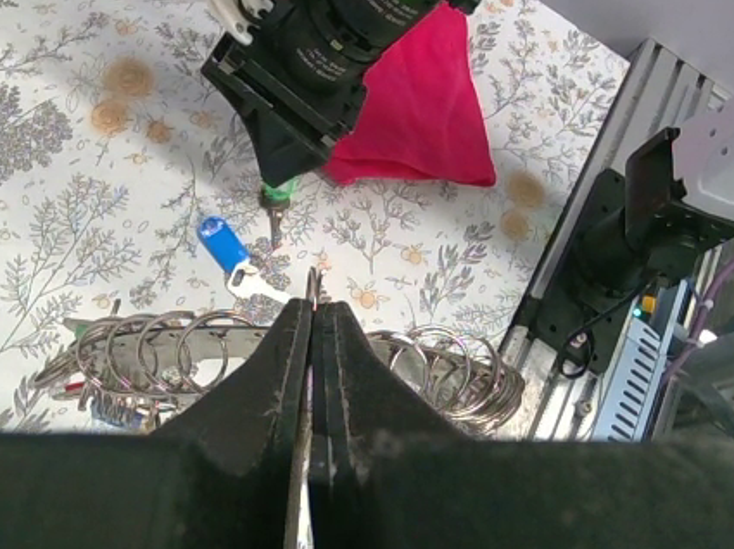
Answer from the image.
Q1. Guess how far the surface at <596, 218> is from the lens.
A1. 608mm

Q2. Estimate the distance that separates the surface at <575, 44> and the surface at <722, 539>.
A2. 759mm

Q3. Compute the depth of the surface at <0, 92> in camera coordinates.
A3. 482mm

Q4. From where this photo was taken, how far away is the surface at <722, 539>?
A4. 32mm

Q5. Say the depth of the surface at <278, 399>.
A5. 89mm

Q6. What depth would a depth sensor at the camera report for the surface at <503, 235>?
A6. 586mm

